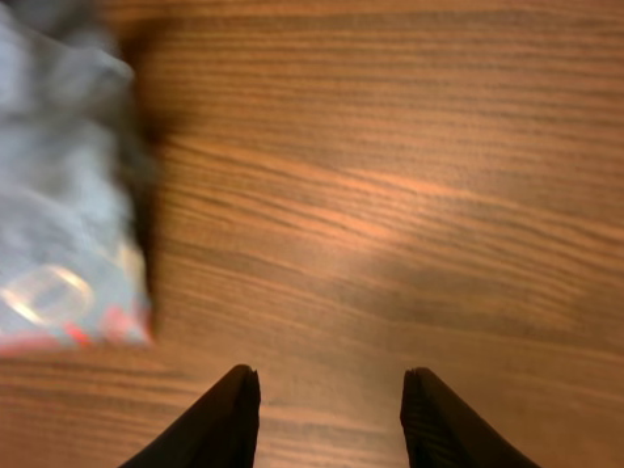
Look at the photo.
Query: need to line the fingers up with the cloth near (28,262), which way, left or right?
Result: left
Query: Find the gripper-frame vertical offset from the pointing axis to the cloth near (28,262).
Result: 0.065 m down
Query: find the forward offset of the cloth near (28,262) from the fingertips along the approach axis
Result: roughly 0.177 m
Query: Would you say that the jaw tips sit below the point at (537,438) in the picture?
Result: no
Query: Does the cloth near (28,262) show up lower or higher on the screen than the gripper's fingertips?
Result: higher
